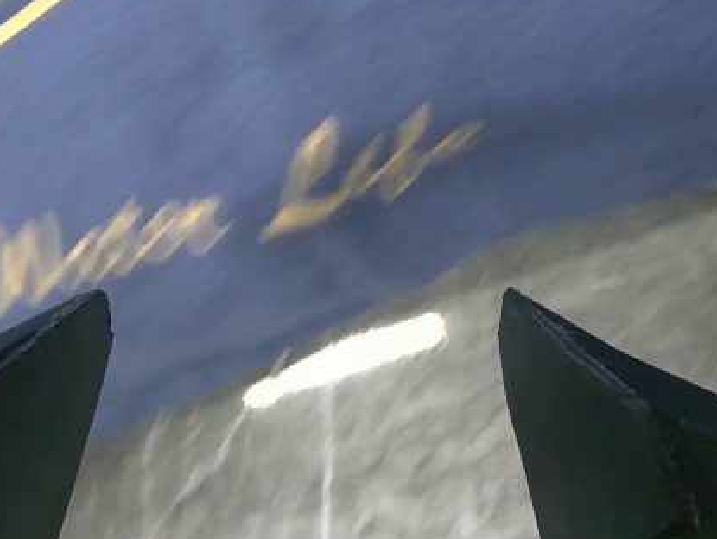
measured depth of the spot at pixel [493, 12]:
14 cm
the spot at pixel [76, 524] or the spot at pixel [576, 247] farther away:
the spot at pixel [76, 524]
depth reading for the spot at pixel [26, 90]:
17 cm
